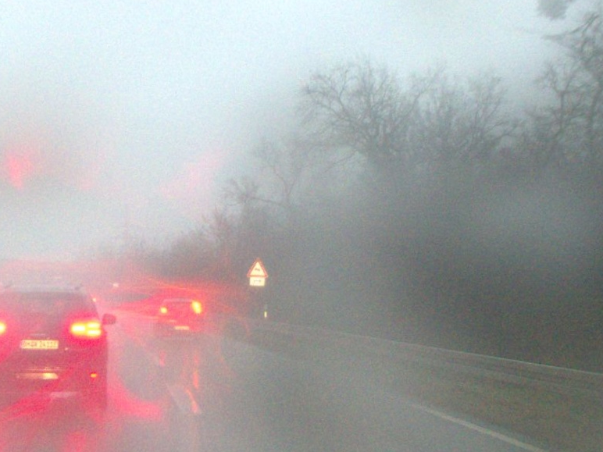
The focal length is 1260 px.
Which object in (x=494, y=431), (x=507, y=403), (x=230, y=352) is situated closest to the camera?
(x=494, y=431)

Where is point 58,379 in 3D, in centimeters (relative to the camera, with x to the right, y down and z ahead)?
(-304, 183, 1554)

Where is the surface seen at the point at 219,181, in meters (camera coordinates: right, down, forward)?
(-3.31, -1.68, 50.43)

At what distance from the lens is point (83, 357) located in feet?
51.4

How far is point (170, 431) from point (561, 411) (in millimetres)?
5113

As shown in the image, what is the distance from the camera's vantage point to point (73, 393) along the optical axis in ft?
51.2

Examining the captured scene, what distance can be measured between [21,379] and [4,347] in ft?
1.45

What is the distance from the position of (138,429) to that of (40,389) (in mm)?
1324

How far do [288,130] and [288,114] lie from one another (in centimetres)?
64

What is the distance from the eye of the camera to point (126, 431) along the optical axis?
15621 millimetres

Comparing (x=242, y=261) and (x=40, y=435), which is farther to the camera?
(x=242, y=261)

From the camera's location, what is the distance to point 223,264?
50484 millimetres

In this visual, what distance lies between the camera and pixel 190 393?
49808 millimetres

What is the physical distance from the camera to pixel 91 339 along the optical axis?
15.7 metres

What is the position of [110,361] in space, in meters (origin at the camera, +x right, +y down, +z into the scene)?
(-2.42, 1.64, 15.79)

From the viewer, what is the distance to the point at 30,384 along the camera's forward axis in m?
15.5

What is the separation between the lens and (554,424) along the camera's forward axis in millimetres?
15790

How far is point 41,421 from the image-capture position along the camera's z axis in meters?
15.4

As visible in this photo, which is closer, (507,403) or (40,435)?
(40,435)

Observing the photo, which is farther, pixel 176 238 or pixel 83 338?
pixel 176 238

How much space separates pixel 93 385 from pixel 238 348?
34.8 meters

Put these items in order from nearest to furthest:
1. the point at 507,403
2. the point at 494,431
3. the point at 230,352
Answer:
the point at 494,431, the point at 507,403, the point at 230,352

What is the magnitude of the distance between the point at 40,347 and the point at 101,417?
1132 millimetres
